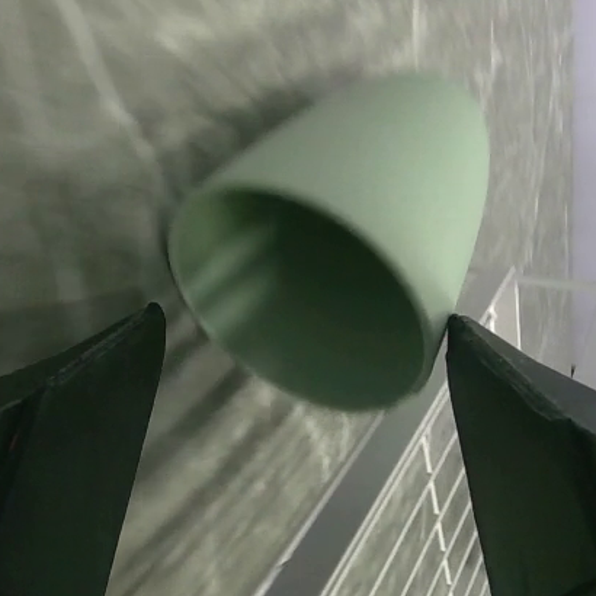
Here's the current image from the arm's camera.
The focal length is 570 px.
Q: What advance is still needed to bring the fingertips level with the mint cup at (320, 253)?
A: 1.8 inches forward.
